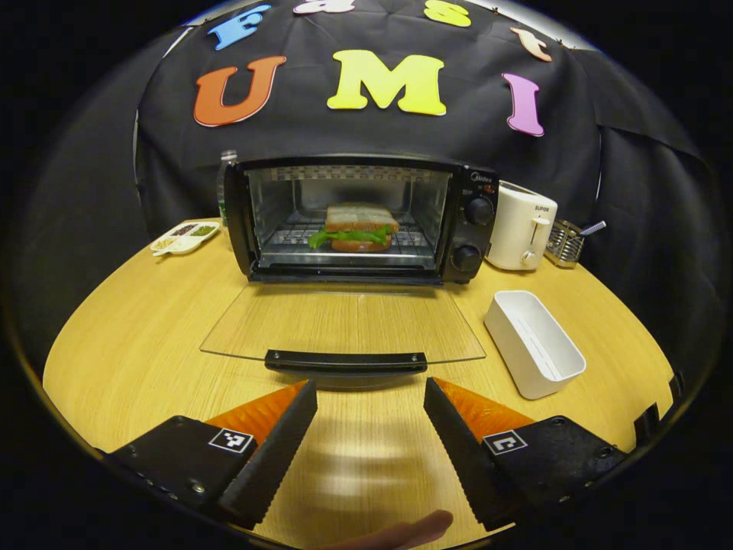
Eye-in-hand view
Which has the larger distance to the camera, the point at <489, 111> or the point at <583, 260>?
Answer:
the point at <583, 260>
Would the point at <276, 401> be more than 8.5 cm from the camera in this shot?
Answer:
yes
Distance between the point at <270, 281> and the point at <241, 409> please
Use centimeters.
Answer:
about 23.2 cm
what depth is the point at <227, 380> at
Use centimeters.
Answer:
about 18.2 cm
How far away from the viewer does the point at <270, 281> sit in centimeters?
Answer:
about 30.6 cm
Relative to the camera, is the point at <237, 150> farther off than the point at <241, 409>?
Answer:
yes
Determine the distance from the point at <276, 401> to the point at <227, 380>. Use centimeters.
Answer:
about 11.7 cm
